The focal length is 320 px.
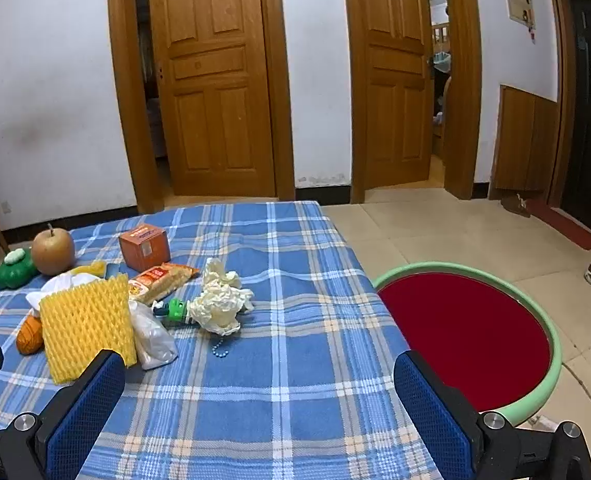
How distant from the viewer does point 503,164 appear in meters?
2.042

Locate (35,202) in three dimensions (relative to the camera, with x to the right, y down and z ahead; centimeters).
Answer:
(-176.9, -29.3, 166.3)

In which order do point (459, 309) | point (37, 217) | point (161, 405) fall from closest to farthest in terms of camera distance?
point (161, 405) < point (459, 309) < point (37, 217)

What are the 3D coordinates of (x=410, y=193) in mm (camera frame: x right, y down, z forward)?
(839, -339, 2217)

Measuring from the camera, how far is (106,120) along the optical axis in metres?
1.552

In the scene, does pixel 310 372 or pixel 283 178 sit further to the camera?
pixel 283 178

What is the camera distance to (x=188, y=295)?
0.321m

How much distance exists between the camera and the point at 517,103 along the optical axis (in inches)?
70.90

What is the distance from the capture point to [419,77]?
2086 millimetres

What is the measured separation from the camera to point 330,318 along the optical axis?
0.283m

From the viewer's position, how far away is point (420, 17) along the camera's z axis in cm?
187.3

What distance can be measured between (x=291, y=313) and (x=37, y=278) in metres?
0.376

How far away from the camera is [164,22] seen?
5.503 ft

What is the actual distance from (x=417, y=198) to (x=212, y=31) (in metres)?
1.766

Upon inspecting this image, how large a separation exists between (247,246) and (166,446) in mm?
272

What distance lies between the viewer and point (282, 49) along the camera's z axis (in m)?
1.549

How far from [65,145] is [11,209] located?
73.2cm

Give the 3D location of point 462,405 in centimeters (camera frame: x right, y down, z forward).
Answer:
(4.9, 4.5, 7.3)

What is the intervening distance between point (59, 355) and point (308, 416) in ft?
0.630

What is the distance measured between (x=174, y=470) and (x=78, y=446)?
131 mm

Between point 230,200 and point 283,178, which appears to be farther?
point 230,200

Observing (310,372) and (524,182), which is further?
(524,182)

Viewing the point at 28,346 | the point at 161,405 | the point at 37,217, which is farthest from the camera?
the point at 37,217
